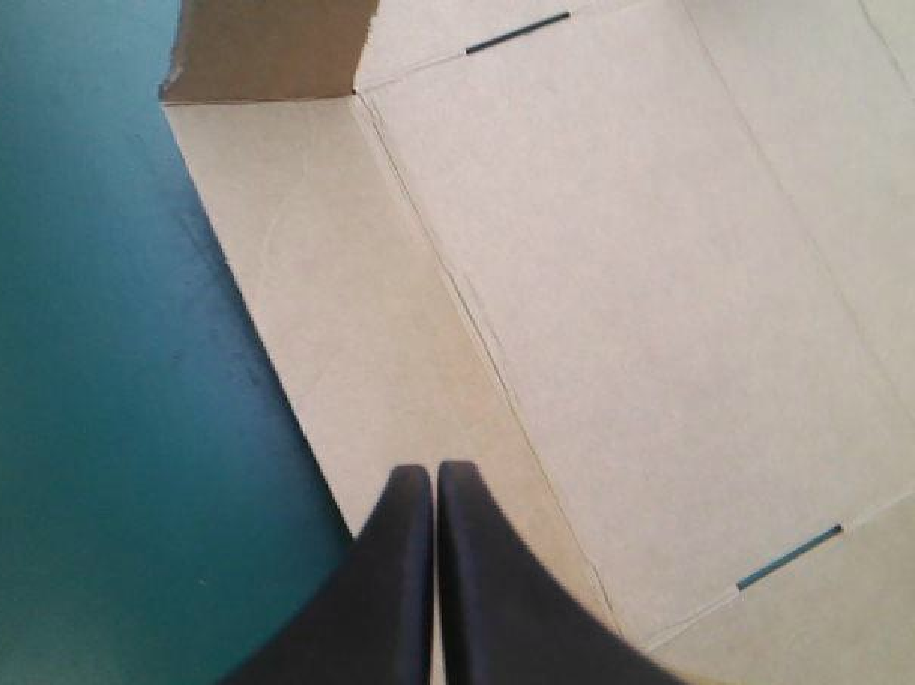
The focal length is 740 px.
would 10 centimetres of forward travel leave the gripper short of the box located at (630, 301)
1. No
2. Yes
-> 2.
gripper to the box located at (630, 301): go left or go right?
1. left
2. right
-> 2.
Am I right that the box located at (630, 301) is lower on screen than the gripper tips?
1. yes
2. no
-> 2.
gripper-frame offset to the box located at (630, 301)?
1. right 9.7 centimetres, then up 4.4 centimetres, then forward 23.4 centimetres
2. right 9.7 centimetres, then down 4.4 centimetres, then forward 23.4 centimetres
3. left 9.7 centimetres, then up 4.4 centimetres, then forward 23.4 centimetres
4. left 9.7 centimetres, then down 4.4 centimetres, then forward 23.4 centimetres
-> 2.
